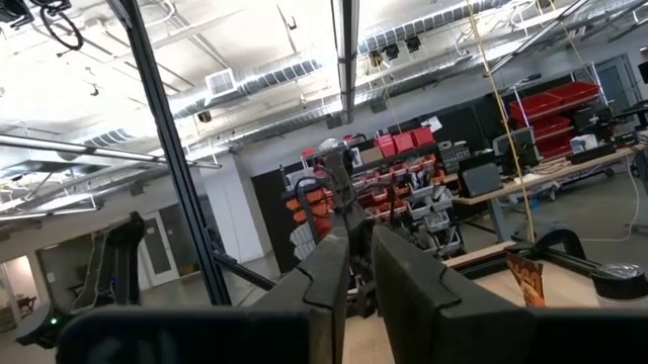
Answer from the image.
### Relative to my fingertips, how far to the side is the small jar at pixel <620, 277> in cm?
The side offset from the fingertips to the small jar at pixel <620, 277> works out to 29.3 cm right.

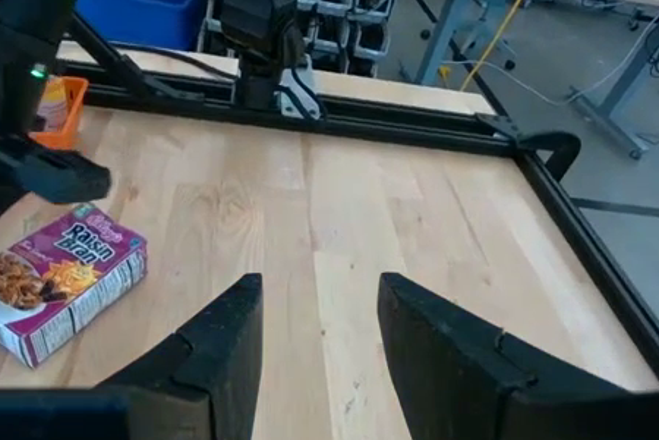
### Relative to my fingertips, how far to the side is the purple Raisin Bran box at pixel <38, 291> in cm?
The side offset from the fingertips to the purple Raisin Bran box at pixel <38, 291> works out to 17.5 cm left.

